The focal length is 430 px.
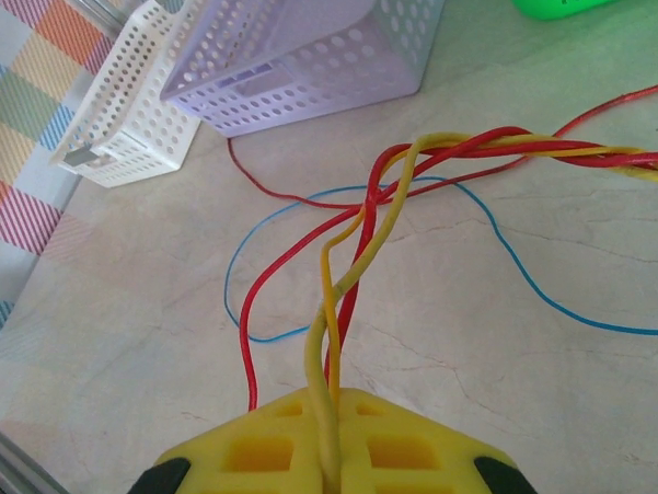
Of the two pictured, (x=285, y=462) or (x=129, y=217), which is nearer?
(x=285, y=462)

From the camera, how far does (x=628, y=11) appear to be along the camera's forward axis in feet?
0.815

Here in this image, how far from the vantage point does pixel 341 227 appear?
0.310m

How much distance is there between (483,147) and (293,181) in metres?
0.244

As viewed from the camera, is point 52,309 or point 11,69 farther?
point 11,69

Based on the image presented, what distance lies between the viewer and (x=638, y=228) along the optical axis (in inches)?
7.74

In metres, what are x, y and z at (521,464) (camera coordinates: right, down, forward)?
(0.082, 0.093, 0.182)

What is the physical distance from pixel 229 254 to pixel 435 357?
0.699ft

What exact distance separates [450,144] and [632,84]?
162 mm

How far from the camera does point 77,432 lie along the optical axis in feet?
1.298

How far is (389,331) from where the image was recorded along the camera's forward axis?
0.249 m

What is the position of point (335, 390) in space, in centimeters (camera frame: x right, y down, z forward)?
(0.1, 2.9, 8.6)

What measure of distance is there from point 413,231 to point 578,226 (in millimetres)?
91

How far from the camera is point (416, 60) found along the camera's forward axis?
31.2 centimetres

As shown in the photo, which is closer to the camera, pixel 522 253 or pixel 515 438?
pixel 515 438

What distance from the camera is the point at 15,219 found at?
700 millimetres

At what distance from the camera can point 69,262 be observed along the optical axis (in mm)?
594

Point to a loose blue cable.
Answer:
[267,341]
